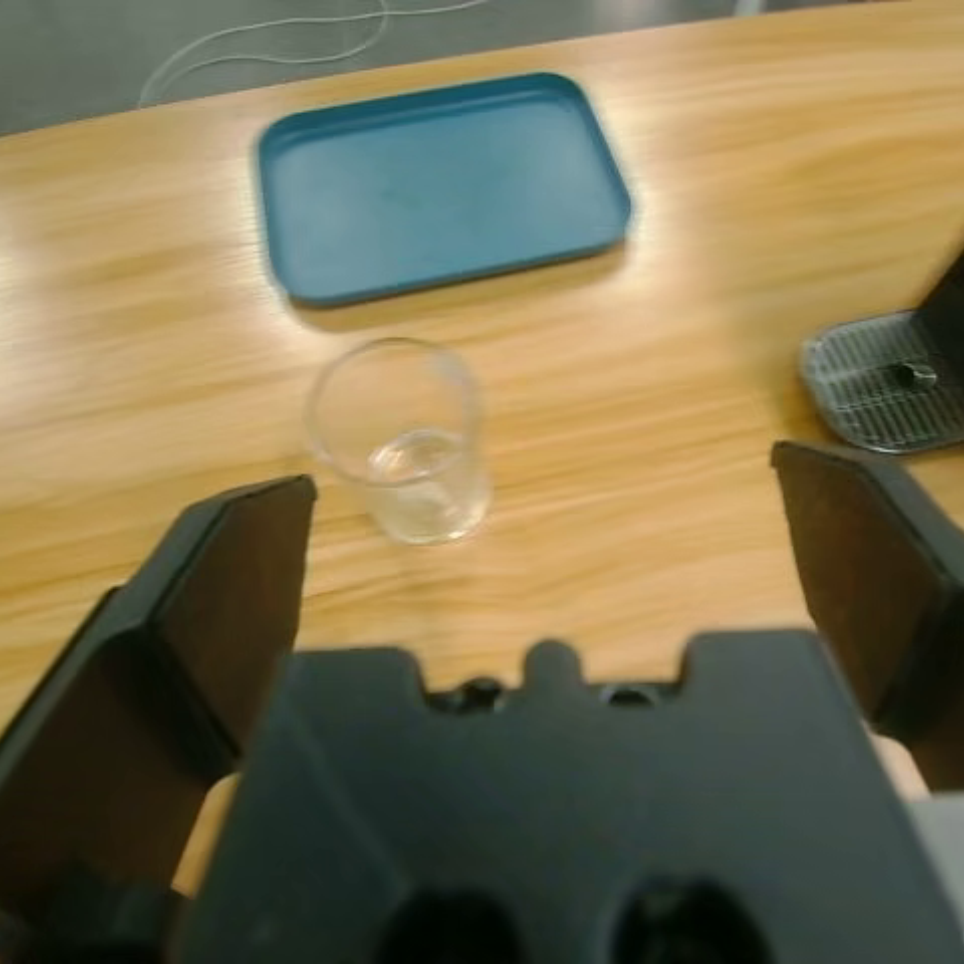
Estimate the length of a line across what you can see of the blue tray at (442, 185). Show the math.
Physical size: about 23.7 cm
Opposite edges: (266, 219), (609, 151)
Size in pixels = sqrt((609 - 266)^2 + (219 - 151)^2) = 350 px
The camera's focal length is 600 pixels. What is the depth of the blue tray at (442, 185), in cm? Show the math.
Depth = focal length * physical size / size in pixels = 600 * 23.7 / 350 = 40.6 cm
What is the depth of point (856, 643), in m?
0.091
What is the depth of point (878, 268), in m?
0.382
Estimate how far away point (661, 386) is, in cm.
35.0
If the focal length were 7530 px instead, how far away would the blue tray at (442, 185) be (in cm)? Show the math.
Depth = focal length * physical size / size in pixels = 7530 * 23.7 / 350 = 509.9 cm
